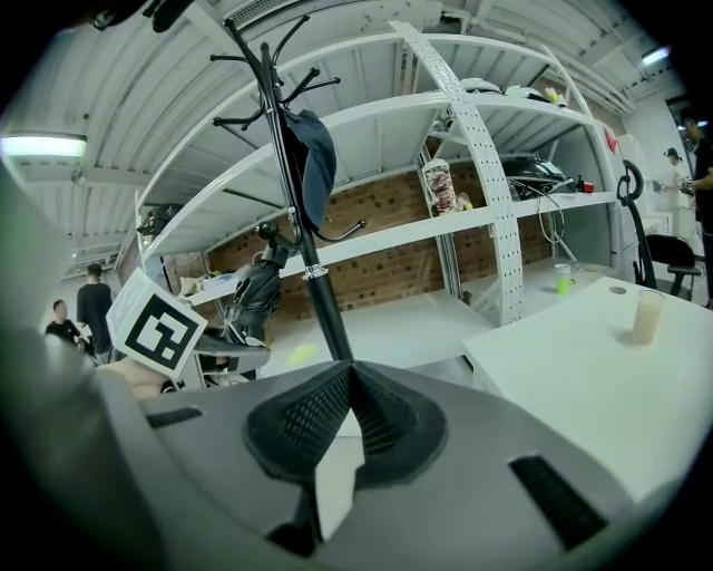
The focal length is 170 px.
[request] Locate a dark cap and estimate the distance from the camera (cm).
[reply] column 314, row 167, 25.3 centimetres
[request] How far off is the surface at column 448, row 264 from whoever took this picture? Measure in cm.
[reply] 101.7 centimetres
